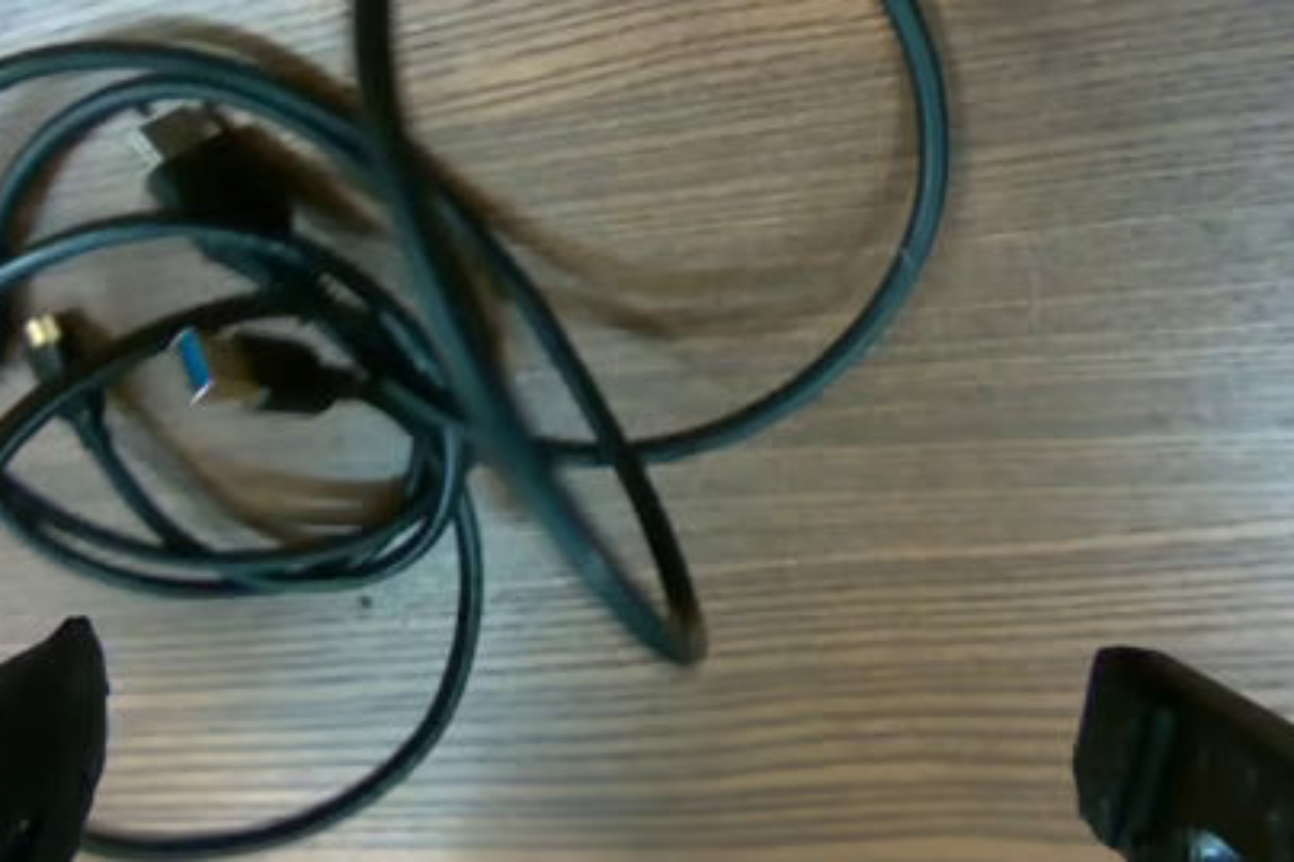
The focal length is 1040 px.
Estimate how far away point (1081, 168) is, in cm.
19.6
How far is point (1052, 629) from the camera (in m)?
0.246
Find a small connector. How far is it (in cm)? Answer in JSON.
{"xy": [257, 370], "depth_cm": 22.9}
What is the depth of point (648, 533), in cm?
24.9
